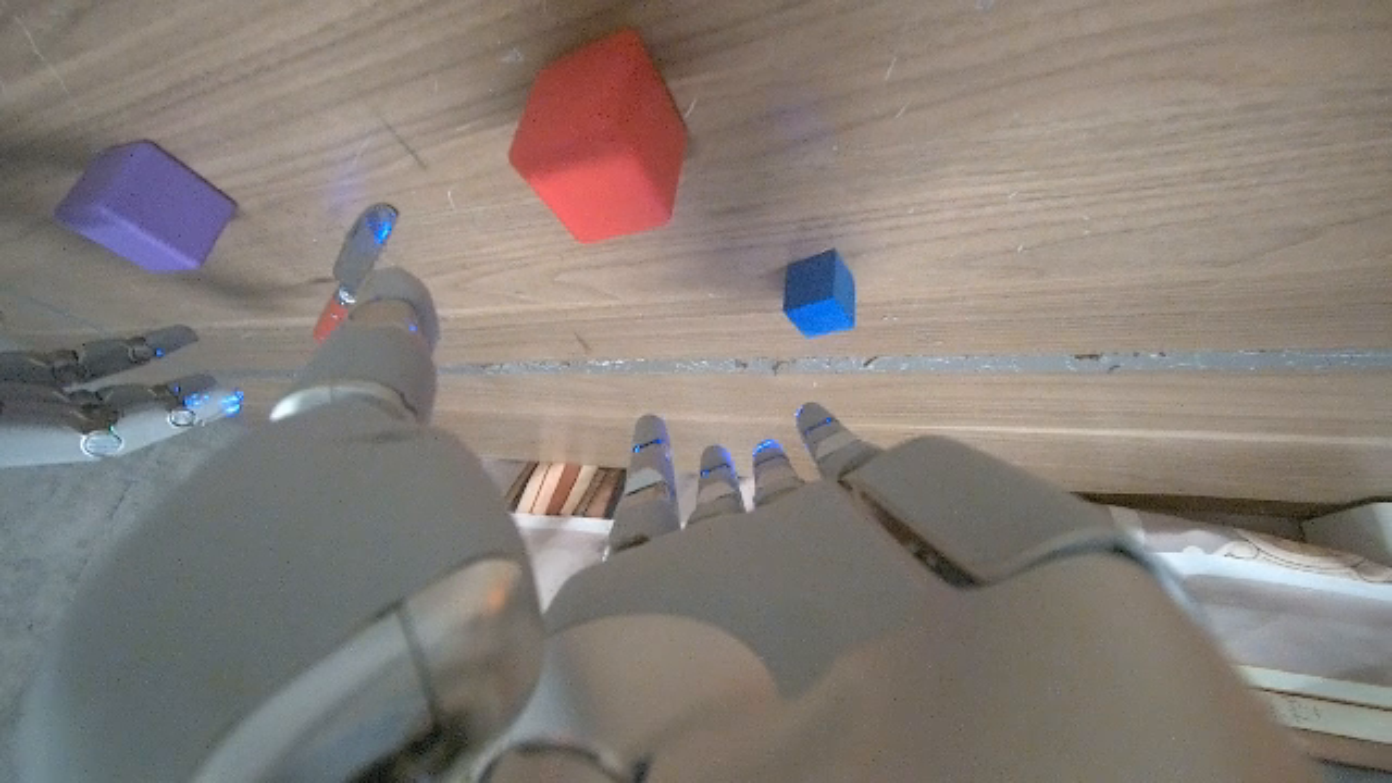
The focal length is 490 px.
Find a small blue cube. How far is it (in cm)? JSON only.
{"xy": [821, 292], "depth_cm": 21.5}
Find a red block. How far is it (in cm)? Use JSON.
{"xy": [599, 133], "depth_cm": 13.7}
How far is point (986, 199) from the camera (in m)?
0.18
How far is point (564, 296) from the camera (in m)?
0.29
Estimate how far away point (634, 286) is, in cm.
27.1
